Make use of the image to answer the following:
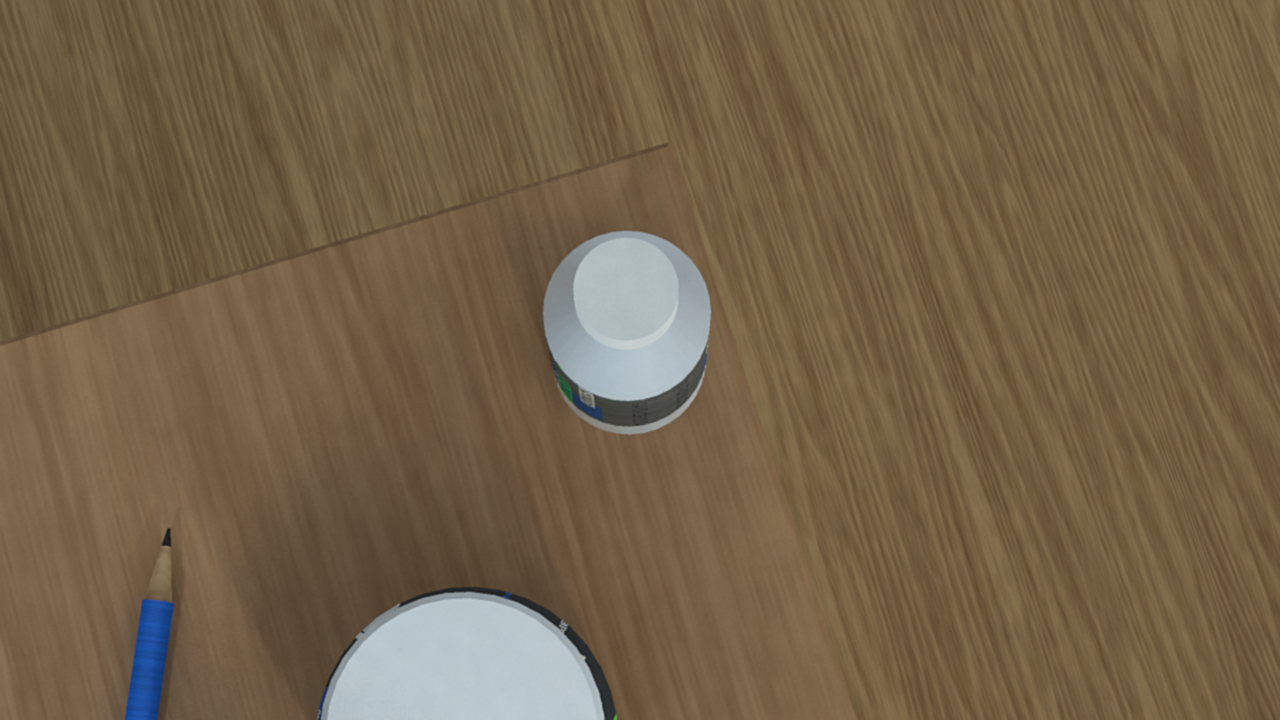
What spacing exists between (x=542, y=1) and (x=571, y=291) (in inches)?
39.24

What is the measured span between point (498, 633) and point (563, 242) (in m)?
0.167

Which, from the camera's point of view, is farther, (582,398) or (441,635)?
(582,398)

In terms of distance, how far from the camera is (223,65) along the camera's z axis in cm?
169.9

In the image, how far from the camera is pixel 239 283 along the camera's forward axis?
32.43 inches

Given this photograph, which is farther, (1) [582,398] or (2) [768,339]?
(2) [768,339]

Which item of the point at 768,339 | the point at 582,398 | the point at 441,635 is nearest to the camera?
the point at 441,635

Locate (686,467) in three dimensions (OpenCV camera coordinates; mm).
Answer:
(15, 34, 811)

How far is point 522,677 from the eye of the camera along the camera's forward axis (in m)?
0.703

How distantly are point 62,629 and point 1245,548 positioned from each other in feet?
3.313

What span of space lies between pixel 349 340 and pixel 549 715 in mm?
173

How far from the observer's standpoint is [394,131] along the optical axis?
1.689 meters

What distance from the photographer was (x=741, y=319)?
166.3cm

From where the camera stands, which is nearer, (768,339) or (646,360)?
(646,360)

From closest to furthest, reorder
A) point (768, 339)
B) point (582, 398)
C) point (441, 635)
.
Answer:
point (441, 635), point (582, 398), point (768, 339)

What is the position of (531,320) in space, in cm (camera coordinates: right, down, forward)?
(-3.5, -1.3, 82.1)

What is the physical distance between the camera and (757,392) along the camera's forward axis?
5.425 ft

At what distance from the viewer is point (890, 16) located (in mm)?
1704

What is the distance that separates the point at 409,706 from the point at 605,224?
0.195 meters

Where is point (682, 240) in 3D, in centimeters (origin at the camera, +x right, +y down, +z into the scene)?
(1.4, -3.9, 82.6)

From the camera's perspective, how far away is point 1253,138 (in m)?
1.686

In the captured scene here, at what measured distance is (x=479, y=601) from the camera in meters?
0.707

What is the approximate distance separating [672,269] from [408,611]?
0.400ft
